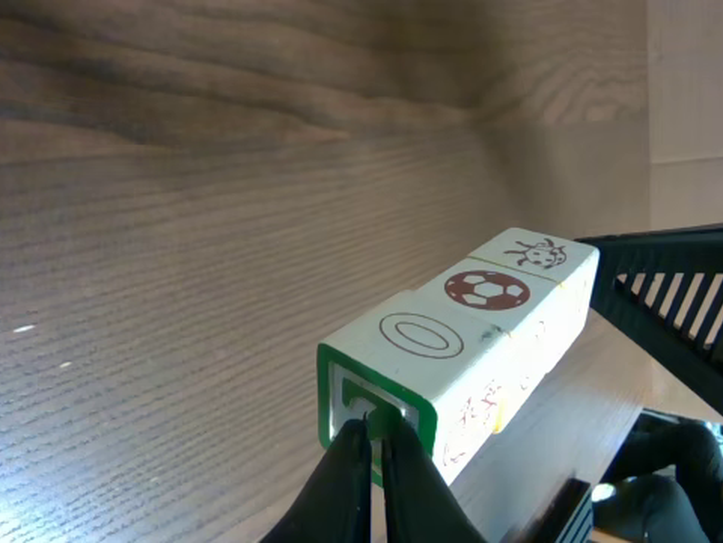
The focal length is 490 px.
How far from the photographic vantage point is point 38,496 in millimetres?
164

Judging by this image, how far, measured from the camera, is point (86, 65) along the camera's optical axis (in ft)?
0.554

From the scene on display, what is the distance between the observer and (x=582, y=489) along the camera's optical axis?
21.12 inches

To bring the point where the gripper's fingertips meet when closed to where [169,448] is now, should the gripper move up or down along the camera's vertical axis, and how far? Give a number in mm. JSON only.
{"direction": "down", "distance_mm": 37}

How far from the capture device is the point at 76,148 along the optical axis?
16.8 cm

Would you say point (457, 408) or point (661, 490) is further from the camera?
point (661, 490)

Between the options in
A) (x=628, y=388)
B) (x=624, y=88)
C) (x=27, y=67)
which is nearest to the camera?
(x=27, y=67)

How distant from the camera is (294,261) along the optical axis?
239mm

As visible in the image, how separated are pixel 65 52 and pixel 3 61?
1.8 cm

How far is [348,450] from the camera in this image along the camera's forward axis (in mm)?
78

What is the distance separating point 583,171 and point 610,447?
15.14 inches

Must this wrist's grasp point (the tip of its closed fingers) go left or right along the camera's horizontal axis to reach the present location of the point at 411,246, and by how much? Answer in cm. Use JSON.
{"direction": "right", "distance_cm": 2.9}

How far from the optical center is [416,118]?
0.303 meters

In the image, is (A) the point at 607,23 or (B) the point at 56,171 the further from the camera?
(A) the point at 607,23

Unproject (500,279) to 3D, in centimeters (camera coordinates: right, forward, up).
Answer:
(3.5, 12.3, -0.2)

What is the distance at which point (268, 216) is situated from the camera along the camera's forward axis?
227 millimetres

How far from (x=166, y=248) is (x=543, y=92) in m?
0.375

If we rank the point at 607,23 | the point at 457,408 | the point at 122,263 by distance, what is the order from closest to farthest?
the point at 457,408 → the point at 122,263 → the point at 607,23

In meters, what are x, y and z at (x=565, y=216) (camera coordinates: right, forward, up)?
(0.208, 0.490, 0.056)

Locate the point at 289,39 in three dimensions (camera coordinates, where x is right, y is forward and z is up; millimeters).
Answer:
(-33, 230, 109)

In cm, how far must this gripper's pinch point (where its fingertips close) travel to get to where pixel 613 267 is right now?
9.8

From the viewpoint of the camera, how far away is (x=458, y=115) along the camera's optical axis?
1.107 feet

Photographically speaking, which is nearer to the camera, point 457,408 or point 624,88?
point 457,408

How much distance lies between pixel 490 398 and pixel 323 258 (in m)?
0.162

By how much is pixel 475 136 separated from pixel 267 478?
0.265 metres

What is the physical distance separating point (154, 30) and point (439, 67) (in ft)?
0.624

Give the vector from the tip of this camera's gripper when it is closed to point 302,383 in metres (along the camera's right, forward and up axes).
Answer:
(-0.032, 0.151, -0.022)
